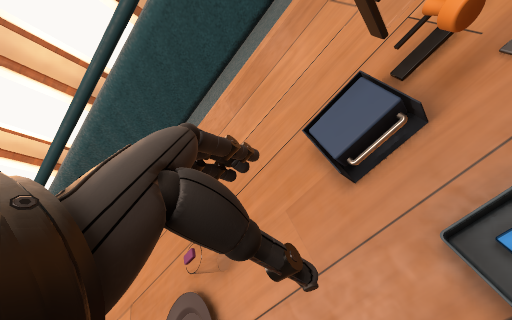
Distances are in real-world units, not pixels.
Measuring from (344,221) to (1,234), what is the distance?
0.415m

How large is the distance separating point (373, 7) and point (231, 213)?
0.344 m

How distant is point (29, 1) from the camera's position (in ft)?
4.781

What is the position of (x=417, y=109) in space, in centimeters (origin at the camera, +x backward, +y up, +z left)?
(-33.3, 7.7, -24.6)

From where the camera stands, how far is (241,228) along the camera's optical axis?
8.8 centimetres

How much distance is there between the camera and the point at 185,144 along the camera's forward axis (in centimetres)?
9.8

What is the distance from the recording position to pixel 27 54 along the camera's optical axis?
5.761ft

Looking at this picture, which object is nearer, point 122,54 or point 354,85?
point 354,85

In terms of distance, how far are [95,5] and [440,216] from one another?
2249mm

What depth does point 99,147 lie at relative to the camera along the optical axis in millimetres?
1687

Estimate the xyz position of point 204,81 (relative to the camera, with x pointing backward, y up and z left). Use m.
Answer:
(-1.638, 0.589, 0.387)

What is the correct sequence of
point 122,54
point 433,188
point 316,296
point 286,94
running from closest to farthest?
1. point 433,188
2. point 316,296
3. point 286,94
4. point 122,54

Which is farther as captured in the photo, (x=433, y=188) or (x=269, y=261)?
(x=433, y=188)

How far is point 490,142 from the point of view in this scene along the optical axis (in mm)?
291

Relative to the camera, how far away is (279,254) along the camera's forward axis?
103 mm

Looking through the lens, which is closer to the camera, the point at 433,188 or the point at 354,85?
the point at 433,188

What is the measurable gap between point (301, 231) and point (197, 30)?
1.461 metres

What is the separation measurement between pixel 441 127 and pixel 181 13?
58.91 inches

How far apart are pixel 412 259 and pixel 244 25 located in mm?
1613

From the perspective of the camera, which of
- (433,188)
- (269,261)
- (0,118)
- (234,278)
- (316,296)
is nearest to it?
(269,261)

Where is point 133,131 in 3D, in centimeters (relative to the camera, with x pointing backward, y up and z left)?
(-169.8, 22.2, 95.4)

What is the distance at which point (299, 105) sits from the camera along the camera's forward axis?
1.850 ft

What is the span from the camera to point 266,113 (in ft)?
2.128
